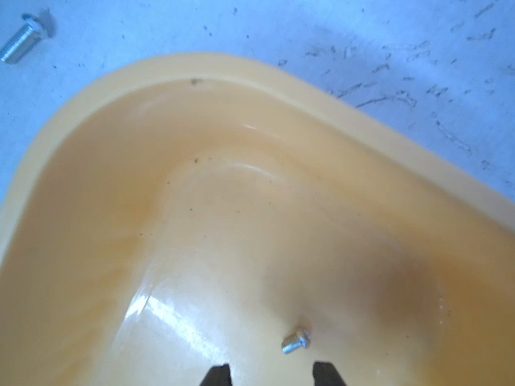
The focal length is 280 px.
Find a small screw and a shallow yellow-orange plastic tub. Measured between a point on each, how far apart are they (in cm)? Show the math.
Small screw: at (26, 36), depth ≈ 12.1 cm
Shallow yellow-orange plastic tub: at (217, 212), depth ≈ 13.0 cm
Gap across the image ≈ 10.9 cm
Depth gap = 13.0 − 12.1 = 0.9 cm
Straight-line distance = √(gap across the image² + depth gap²) = √(10.9² + 0.9²) = 10.9 cm
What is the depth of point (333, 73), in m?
0.124
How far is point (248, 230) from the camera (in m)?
0.131
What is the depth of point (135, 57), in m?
0.125
